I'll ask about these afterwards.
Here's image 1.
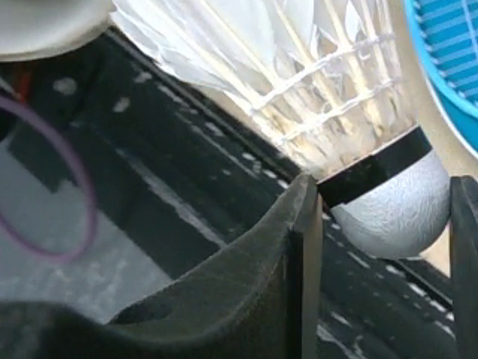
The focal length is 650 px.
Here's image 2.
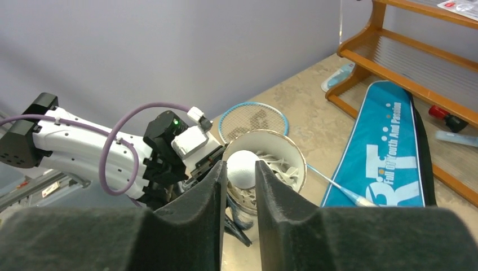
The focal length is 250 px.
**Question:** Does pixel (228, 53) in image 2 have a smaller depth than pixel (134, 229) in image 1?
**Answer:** nope

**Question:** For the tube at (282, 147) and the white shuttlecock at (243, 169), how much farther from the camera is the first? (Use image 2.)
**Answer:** 1.4 inches

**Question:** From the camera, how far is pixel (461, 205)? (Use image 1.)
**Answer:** 4.6 inches

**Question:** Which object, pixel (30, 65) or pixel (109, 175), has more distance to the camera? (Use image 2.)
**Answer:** pixel (30, 65)

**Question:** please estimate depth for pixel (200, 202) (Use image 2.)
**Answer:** 3.3 inches

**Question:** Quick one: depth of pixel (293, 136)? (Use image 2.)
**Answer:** 28.1 inches

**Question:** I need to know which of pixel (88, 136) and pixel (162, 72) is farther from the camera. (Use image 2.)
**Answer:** pixel (162, 72)

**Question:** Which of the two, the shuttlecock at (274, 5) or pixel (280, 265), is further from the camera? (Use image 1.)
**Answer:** the shuttlecock at (274, 5)

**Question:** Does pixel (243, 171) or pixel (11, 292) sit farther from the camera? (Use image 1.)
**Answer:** pixel (11, 292)

